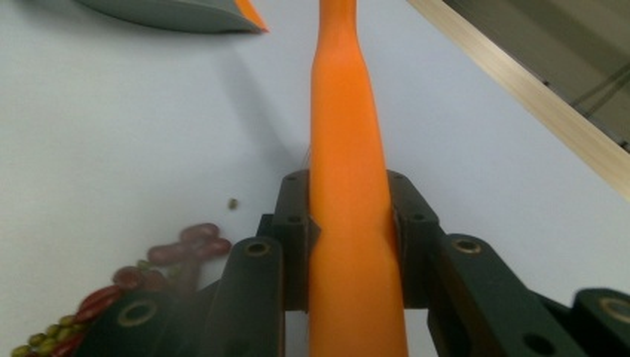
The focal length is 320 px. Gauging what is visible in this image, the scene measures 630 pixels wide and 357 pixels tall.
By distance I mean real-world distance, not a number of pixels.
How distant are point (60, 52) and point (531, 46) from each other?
1.396 meters

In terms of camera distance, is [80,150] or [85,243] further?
[80,150]

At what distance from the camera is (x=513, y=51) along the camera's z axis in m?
1.205

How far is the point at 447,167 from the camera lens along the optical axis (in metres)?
0.201

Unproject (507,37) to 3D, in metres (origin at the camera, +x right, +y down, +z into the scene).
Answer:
(0.727, -0.526, 1.207)

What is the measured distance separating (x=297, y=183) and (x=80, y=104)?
0.478 feet

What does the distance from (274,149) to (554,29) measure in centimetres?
132.0

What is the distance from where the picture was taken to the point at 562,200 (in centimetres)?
20.5

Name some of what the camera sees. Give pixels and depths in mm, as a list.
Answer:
- brush [346,185]: 84 mm

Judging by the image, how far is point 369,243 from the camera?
0.256ft

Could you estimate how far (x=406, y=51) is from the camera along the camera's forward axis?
0.273m

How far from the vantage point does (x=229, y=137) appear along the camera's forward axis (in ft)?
0.587

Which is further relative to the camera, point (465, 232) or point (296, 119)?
point (296, 119)

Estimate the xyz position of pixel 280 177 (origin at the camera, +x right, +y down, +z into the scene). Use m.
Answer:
(-0.018, 0.000, 0.170)

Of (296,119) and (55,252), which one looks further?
(296,119)

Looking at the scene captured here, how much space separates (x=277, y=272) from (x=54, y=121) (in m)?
0.166

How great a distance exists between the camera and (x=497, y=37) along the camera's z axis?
1.239 metres

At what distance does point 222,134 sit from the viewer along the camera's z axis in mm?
179
